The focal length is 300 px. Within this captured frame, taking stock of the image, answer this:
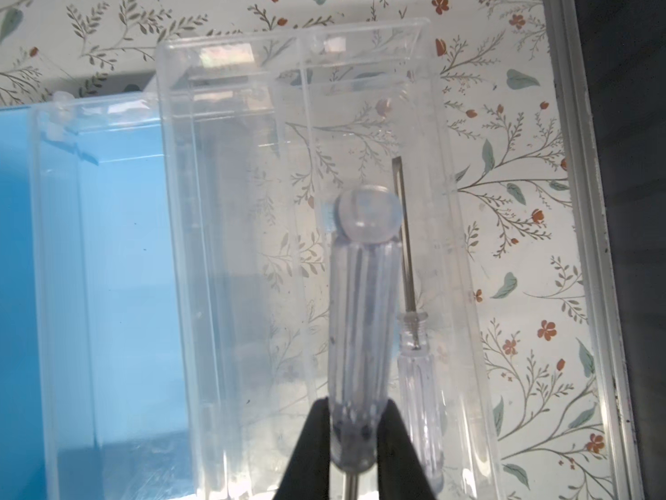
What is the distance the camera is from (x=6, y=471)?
22.4cm

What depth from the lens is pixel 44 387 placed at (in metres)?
0.160

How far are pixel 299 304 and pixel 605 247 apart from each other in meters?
0.322

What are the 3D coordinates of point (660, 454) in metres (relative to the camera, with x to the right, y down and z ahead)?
(0.311, 0.182, 0.266)

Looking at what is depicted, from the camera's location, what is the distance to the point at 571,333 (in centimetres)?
24.9

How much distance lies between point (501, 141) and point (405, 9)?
5.70 inches

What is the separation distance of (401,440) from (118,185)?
0.289 metres

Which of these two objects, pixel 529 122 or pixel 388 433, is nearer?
pixel 388 433

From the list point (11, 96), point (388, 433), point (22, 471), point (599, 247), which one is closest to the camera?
point (388, 433)

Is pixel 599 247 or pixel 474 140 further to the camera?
pixel 599 247

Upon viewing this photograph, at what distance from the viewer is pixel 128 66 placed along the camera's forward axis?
0.275 metres

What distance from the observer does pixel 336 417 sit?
8.7 centimetres

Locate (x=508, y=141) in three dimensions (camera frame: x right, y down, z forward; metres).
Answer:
(0.160, -0.092, 0.262)

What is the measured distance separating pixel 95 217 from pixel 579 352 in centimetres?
42.3

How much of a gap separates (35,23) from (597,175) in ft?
1.812

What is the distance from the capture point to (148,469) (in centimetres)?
25.0

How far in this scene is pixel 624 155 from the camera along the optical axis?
27.2 cm

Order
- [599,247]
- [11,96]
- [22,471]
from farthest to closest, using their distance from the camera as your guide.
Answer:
1. [599,247]
2. [11,96]
3. [22,471]

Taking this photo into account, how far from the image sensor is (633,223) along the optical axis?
10.62 inches

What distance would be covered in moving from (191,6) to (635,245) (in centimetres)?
46.3

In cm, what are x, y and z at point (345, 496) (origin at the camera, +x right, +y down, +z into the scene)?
(0.4, 6.6, 8.7)

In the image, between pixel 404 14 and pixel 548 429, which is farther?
pixel 404 14

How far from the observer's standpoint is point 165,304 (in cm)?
25.8
